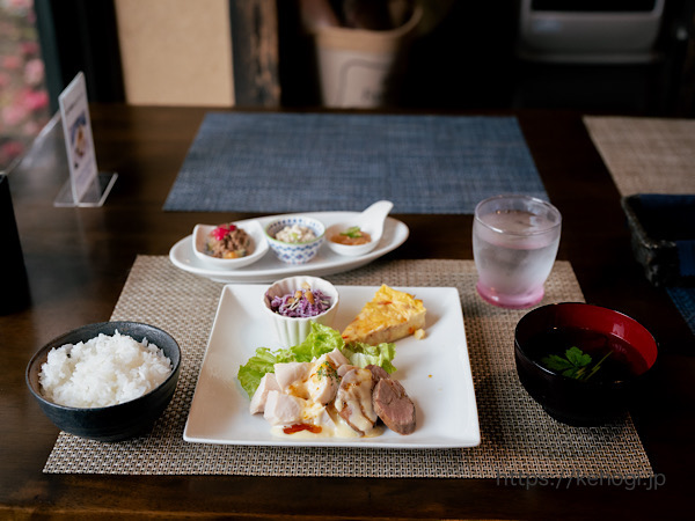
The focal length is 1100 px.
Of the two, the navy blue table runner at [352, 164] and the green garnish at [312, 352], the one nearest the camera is the green garnish.
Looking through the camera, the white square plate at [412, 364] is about ninety-three centimetres away.
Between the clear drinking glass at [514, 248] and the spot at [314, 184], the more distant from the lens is the spot at [314, 184].
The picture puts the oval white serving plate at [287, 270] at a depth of one hundred three centimetres.
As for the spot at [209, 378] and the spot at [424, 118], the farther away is the spot at [424, 118].
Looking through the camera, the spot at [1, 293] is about one hundred centimetres away.
